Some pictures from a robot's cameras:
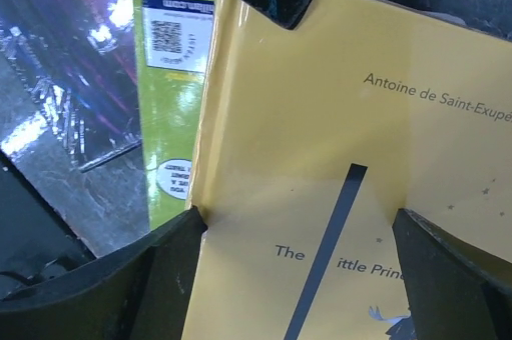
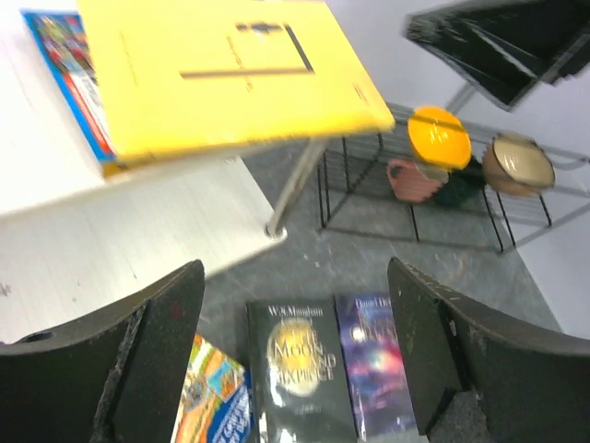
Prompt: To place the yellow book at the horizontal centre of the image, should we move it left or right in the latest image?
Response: right

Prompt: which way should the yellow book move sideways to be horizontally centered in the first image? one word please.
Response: left

